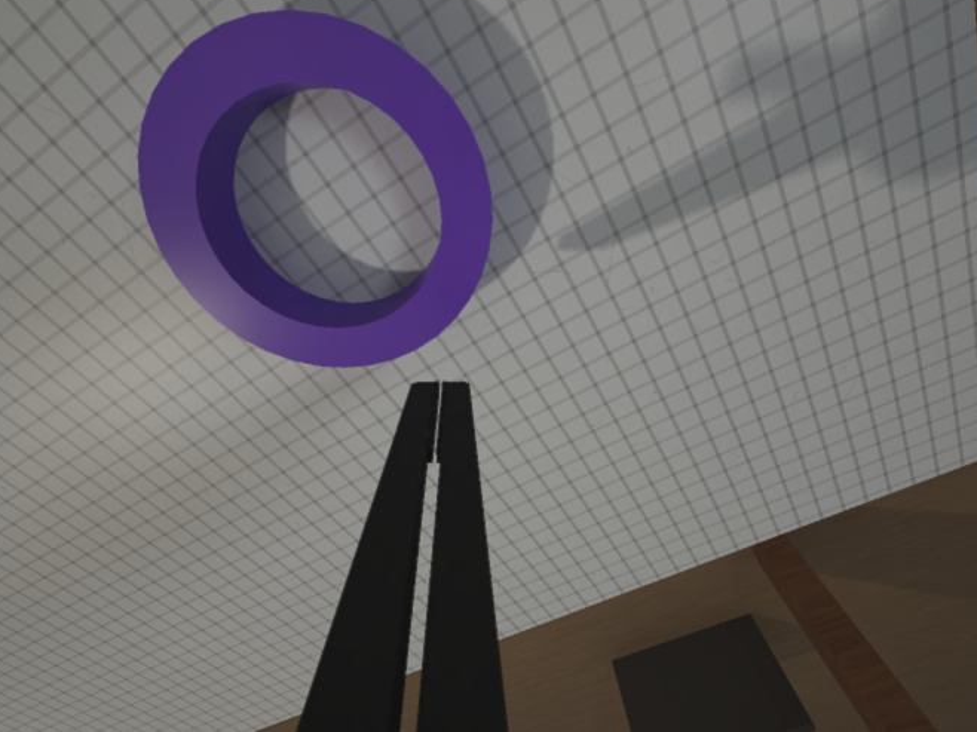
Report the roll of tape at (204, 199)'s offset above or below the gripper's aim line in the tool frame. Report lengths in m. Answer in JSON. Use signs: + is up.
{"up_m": 0.05}
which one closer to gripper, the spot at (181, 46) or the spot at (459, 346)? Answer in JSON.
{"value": "spot at (459, 346)"}
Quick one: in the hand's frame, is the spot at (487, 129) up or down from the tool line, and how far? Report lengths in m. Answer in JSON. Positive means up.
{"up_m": 0.06}
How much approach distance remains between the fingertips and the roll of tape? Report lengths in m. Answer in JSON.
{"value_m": 0.04}
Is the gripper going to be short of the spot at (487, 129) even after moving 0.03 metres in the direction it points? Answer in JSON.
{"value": true}
